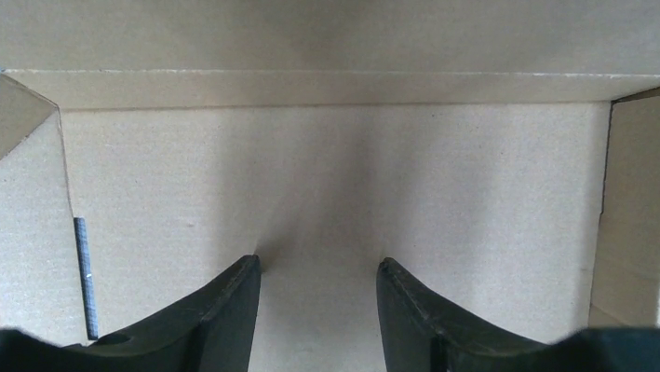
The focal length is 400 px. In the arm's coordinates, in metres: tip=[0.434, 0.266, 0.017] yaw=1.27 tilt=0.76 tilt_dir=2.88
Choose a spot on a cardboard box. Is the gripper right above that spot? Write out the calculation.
Cardboard box: at (332, 129)
Where the gripper would land: (315, 266)
Offset right in the image ≈ 0.006 m
Offset up in the image ≈ 0.049 m
Image right, in the arm's axes = (cos(yaw), sin(yaw)) = (cos(1.27), sin(1.27)) = (0.296, 0.955)
Image up, in the arm's axes = (-sin(yaw), cos(yaw)) = (-0.955, 0.296)
Move = offset right * image right + offset up * image up = 0.006 * (0.296, 0.955) + 0.049 * (-0.955, 0.296) = (-0.045, 0.020) m
Goal = tip + move = (0.434, 0.266) + (-0.045, 0.020) = (0.389, 0.286) m
Distance to move = sqrt((-0.045)^2 + 0.020^2) = 0.049 m
Lined up (within 0.02 m)? 0.049 >= 0.02, so no
